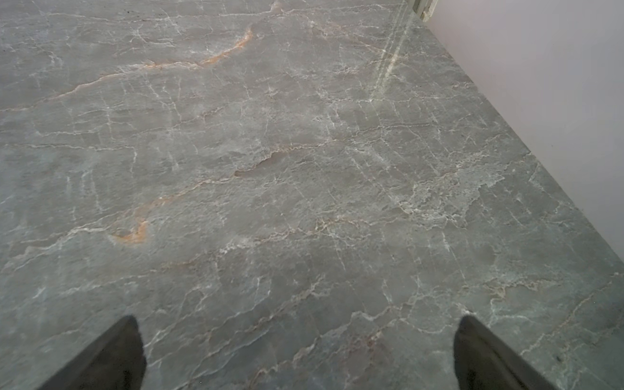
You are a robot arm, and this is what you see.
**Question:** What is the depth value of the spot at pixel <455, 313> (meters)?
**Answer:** Close to 0.194 meters.

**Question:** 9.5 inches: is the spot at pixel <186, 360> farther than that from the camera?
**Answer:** No

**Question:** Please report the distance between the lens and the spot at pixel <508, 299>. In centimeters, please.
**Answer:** I'd say 20.5 centimeters.

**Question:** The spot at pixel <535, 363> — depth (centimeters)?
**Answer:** 18.8 centimeters or so.

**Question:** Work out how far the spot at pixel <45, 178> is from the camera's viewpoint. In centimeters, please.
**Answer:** About 18.9 centimeters from the camera.

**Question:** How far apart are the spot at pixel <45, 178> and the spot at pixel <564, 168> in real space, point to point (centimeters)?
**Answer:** approx 40.1 centimeters

